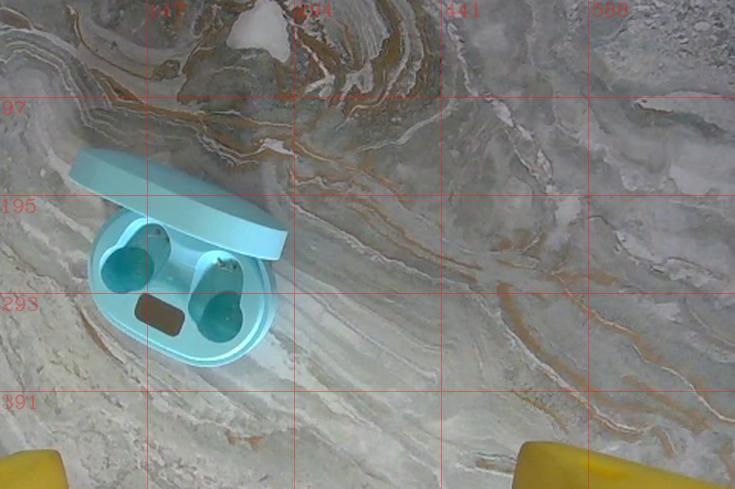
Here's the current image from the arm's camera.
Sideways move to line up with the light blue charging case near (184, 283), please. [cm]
left 3.0 centimeters
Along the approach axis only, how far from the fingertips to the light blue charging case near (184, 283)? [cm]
8.3 centimeters
